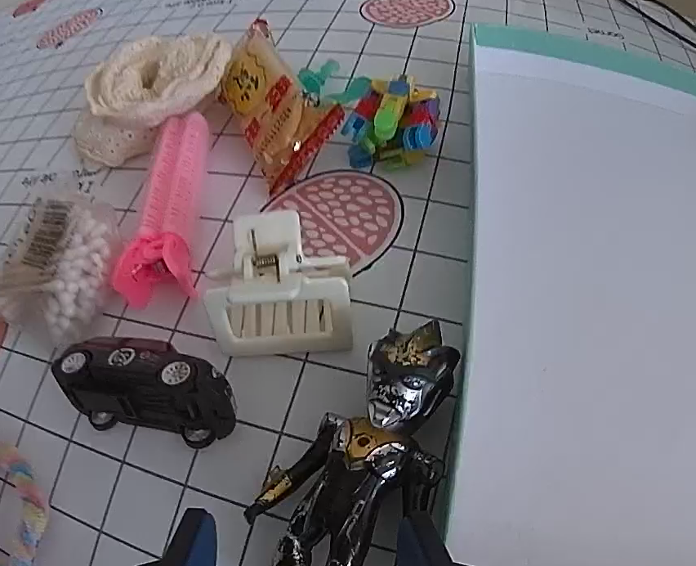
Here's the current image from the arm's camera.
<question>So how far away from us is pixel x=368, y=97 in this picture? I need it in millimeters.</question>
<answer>216</answer>
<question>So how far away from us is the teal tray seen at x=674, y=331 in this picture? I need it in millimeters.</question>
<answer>177</answer>
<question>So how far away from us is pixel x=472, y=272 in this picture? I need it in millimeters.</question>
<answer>172</answer>
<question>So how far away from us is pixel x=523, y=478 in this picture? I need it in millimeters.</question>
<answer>153</answer>
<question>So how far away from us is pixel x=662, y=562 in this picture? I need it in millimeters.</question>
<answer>133</answer>
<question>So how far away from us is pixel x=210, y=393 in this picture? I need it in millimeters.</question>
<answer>153</answer>
